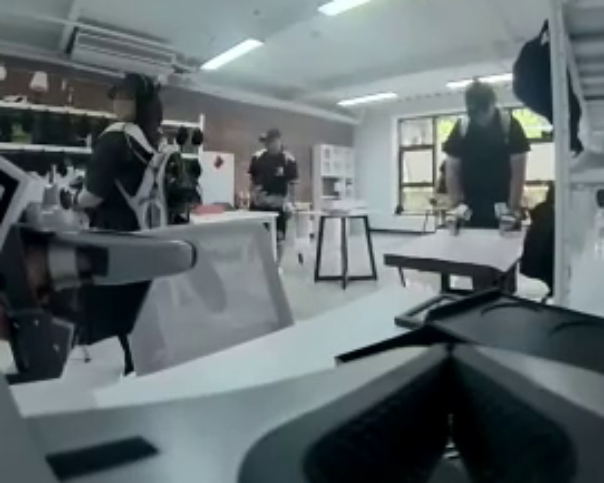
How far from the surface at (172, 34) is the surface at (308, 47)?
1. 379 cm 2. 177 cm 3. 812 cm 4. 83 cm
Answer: 2
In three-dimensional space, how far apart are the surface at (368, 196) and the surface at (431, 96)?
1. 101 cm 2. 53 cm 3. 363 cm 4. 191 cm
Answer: 4
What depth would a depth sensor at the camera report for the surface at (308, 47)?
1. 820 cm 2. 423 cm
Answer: 2
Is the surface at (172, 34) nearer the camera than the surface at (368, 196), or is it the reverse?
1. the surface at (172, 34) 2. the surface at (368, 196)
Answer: 1
